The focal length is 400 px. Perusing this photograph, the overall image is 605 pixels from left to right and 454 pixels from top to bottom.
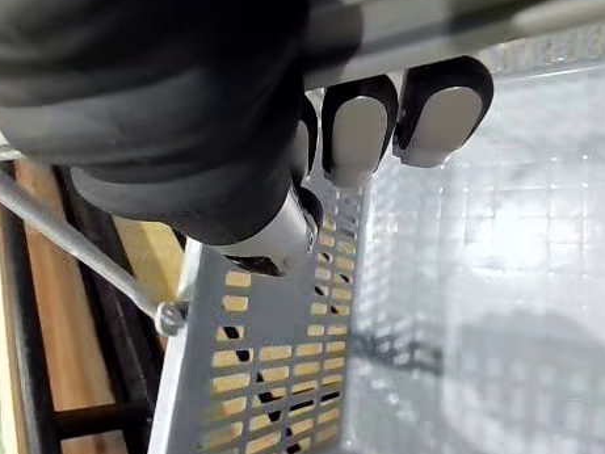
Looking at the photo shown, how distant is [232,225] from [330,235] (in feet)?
0.768

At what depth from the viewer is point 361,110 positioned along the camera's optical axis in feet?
0.303

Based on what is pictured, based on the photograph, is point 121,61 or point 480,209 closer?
point 121,61

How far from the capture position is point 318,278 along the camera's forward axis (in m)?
0.304

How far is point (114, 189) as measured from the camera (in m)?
0.067

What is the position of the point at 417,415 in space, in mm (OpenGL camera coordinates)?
(88, -145, -310)

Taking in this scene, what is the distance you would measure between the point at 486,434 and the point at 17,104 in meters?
0.329

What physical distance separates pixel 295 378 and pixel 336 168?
20.8 centimetres

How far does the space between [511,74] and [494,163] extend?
0.069 metres

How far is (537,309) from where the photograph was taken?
0.929 feet

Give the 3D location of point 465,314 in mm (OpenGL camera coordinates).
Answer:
(123, -66, -306)

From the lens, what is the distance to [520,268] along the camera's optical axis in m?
0.292

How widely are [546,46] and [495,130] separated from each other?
2.49 inches

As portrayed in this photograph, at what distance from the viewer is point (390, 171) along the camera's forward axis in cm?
34.5

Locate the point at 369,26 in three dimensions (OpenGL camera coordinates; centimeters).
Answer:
(1.1, 3.2, -6.4)

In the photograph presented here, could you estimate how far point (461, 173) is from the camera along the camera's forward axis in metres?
0.321

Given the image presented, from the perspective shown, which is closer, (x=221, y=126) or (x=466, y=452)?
(x=221, y=126)

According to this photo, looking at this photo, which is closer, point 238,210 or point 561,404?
point 238,210

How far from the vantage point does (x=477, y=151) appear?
12.47 inches

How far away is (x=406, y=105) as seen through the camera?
0.097 metres

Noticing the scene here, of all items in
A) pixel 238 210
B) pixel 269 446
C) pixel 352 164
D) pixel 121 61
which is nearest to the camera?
pixel 121 61

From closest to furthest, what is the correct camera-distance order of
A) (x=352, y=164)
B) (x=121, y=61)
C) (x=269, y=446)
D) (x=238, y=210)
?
(x=121, y=61) → (x=238, y=210) → (x=352, y=164) → (x=269, y=446)

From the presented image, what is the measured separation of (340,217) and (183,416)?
0.186m
